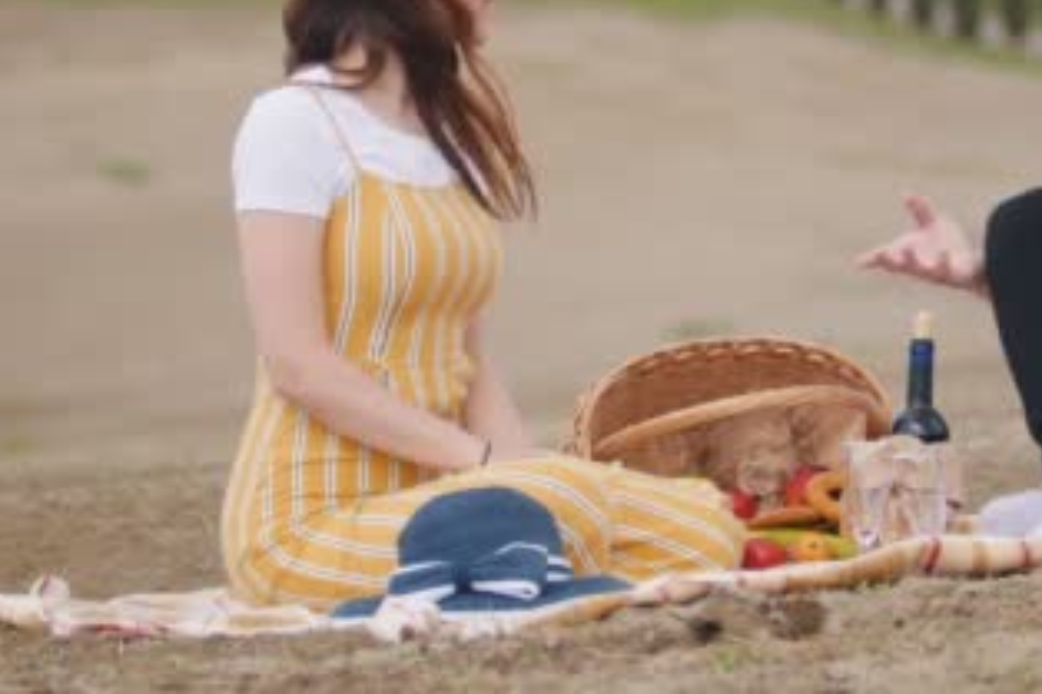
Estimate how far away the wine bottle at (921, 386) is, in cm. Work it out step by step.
Opposite edges: (921, 313), (921, 442)
Physical size: about 26.5 cm
Apparent size = 442 - 313 = 129 px
Focal length: about 2060 px
Depth = focal length * physical size / apparent size = 2060 * 26.5 / 129 = 423.2 cm
